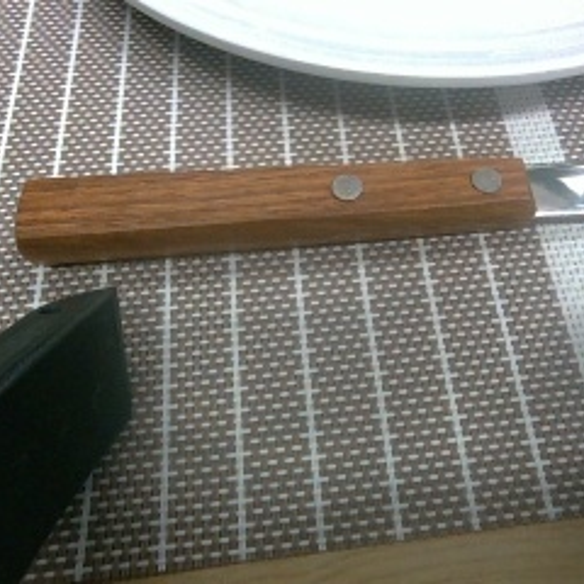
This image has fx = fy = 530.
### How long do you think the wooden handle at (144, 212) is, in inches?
Approximately 3.8 inches.

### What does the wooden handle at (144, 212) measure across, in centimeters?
Approximately 1.5 centimeters.

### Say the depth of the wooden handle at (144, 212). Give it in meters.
Approximately 0.097 meters.

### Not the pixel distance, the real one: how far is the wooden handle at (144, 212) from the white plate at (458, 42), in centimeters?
Approximately 7.1 centimeters.

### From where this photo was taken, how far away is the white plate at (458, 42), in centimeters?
Approximately 10.7 centimeters.

